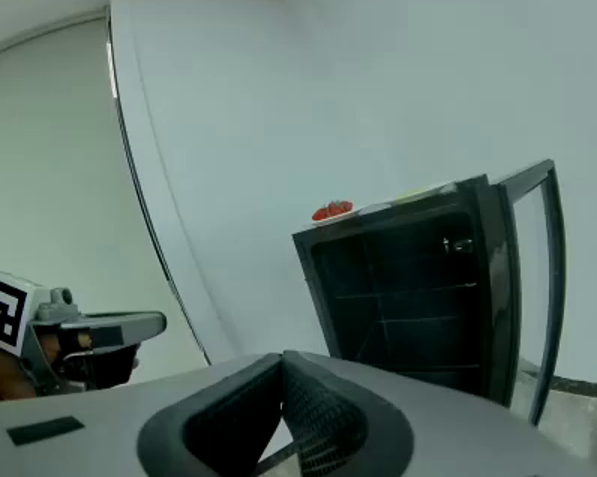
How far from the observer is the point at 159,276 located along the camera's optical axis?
742mm

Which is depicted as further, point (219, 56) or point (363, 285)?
point (219, 56)

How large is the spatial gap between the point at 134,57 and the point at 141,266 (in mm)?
898

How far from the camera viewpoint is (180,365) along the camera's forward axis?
0.74m

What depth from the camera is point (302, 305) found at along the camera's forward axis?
0.97m

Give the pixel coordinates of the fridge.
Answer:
[408,297]

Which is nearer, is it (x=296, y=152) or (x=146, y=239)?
(x=146, y=239)

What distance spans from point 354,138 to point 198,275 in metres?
0.98

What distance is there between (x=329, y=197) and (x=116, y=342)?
100.5cm

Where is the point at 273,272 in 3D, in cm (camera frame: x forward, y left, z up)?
(91.6, 10.1, -13.8)

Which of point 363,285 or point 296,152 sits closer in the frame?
point 363,285

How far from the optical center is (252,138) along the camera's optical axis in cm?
91.9

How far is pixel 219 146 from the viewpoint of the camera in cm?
84.7

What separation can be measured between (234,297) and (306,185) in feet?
1.92

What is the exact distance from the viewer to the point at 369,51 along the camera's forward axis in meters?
0.88

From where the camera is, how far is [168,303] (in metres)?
0.75

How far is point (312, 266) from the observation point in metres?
0.51

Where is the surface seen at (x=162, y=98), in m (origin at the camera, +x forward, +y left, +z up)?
(0.744, 0.541, 0.572)

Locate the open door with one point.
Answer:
(536, 282)
